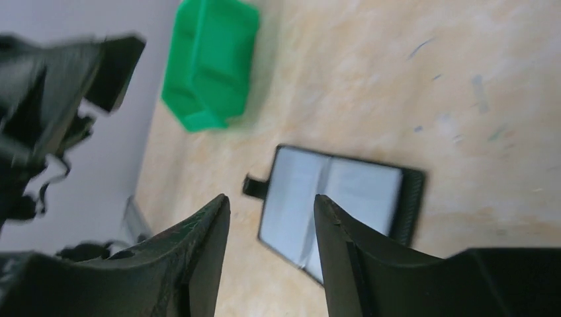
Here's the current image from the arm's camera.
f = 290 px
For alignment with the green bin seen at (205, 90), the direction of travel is left.
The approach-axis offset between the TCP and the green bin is 19.5 cm.
